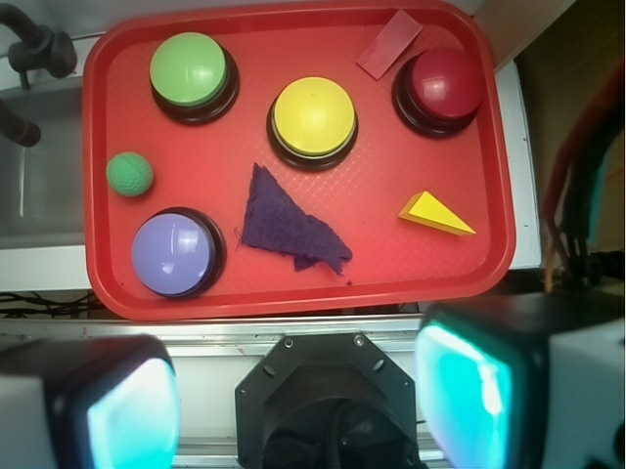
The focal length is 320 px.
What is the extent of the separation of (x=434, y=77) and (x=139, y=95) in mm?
321

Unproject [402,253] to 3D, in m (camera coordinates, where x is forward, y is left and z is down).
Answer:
(0.341, -0.111, 0.015)

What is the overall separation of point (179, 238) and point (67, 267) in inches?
6.40

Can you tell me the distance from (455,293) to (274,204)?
20.7 cm

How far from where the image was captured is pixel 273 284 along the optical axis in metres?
0.34

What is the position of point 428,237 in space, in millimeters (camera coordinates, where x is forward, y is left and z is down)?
(342, -141, -1)

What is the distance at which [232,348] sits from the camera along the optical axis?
1.098 feet

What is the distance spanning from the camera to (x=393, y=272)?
0.34 metres

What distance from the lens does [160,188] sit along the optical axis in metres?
0.35

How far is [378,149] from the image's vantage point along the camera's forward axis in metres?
0.35

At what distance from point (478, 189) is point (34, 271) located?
515 millimetres

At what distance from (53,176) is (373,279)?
38.8 centimetres

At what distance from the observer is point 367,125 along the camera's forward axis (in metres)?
0.35

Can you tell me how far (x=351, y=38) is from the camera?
0.36m

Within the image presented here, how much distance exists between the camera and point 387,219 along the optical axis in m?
0.34

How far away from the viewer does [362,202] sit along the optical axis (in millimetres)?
344

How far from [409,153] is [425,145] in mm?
22

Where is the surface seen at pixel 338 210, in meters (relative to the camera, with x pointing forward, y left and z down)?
(0.343, -0.044, -0.030)
